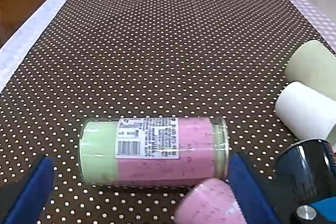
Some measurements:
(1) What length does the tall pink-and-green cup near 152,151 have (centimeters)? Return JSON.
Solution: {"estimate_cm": 13.0}
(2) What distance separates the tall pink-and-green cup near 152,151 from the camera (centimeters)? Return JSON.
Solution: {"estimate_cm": 22.9}
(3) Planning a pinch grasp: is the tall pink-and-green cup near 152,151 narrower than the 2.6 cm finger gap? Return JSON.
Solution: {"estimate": false}
